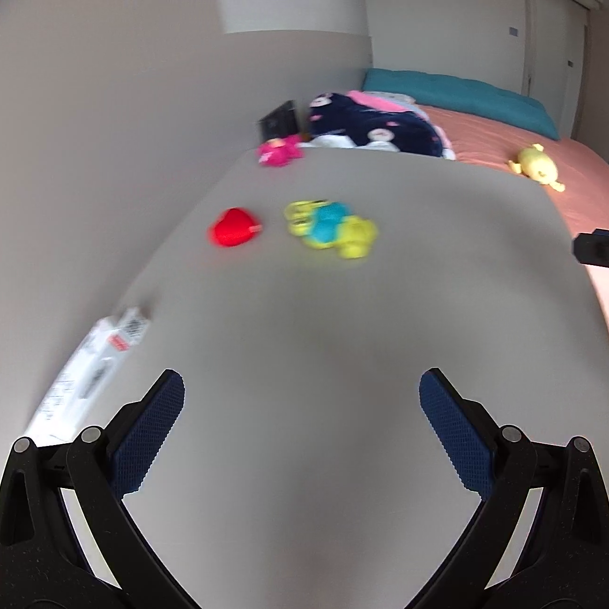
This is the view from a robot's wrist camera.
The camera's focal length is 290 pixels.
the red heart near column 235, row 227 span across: 0.043 meters
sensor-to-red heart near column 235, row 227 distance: 0.269 meters
